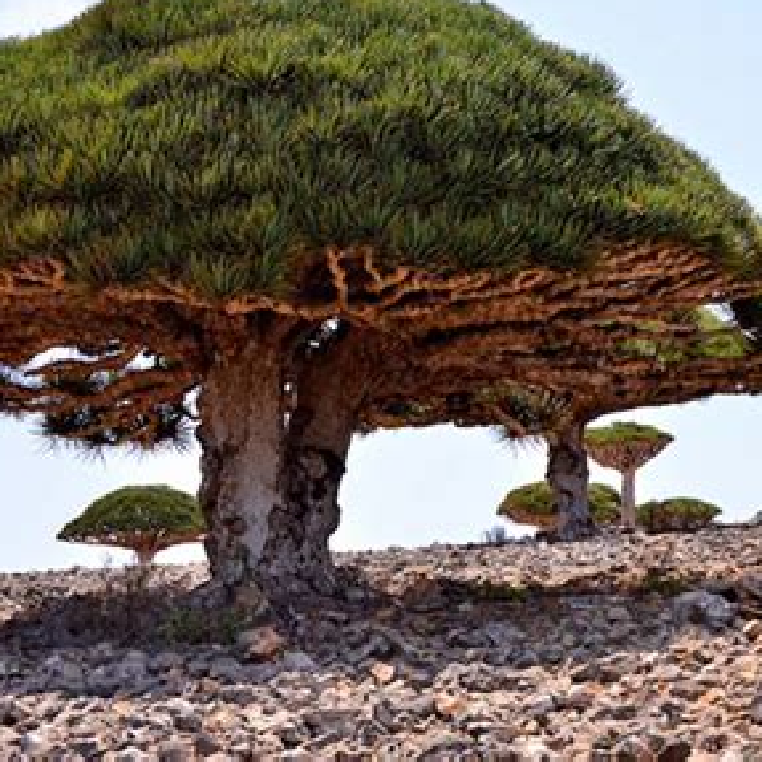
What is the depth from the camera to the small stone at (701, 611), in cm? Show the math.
Opposite edges: (673, 600), (737, 617)
True size parallel to the image plane ≈ 32.4 cm
Apparent size = √((737 - 673)² + (617 - 600)²) = 66 px
Focal length ≈ 1510 px
Depth = focal length · true size / apparent size = 1510 · 32.4 / 66 = 741.3 cm
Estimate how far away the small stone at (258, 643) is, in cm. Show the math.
Opposite edges: (236, 649), (286, 639)
True size parallel to the image plane ≈ 23.8 cm
Apparent size = √((286 - 236)² + (649 - 639)²) = 51 px
Depth = focal length · true size / apparent size = 1510 · 23.8 / 51 = 704.7 cm
